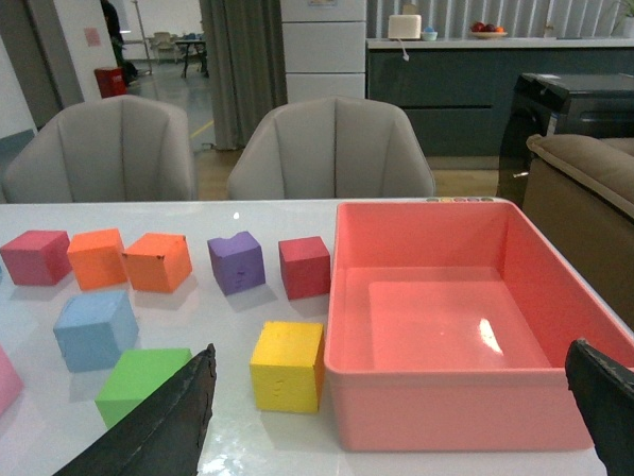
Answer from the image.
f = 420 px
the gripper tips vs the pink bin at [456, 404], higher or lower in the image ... Higher.
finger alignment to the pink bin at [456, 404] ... 8.2cm right, 19.2cm down.
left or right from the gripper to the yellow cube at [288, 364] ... Left.
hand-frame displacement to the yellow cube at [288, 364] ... 5.4cm left, 19.9cm down, 20.3cm forward.
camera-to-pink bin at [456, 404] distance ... 32.8cm.
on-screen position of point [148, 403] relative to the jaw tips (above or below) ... Below.
